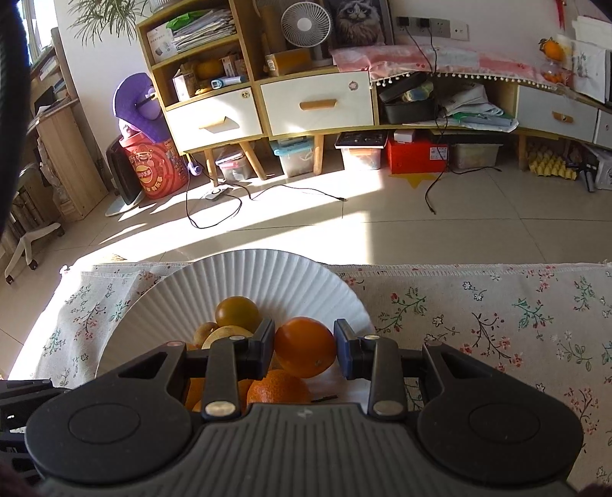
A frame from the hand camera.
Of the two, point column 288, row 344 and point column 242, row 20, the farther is point column 242, row 20.
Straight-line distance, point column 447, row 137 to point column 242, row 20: 79.9cm.
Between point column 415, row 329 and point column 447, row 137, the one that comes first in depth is point column 415, row 329.
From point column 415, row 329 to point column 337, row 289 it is 6.9cm.
